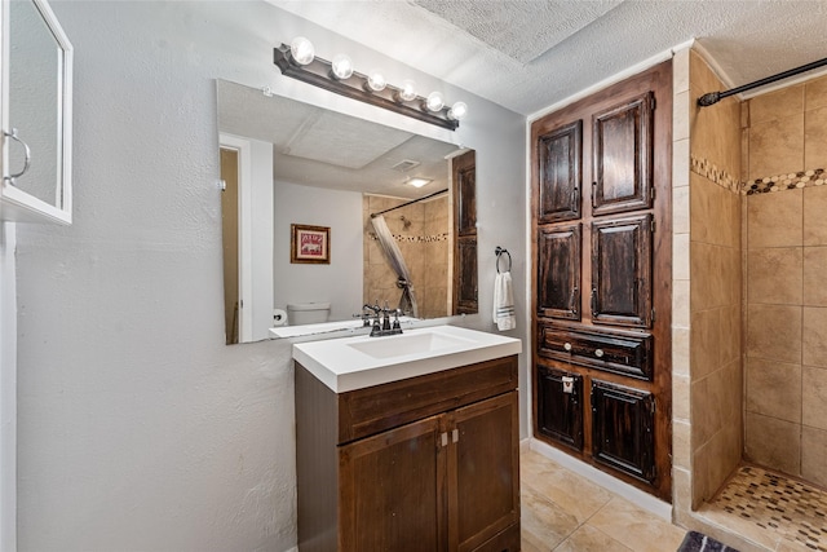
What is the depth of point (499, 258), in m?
2.240
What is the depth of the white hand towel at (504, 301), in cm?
217.0
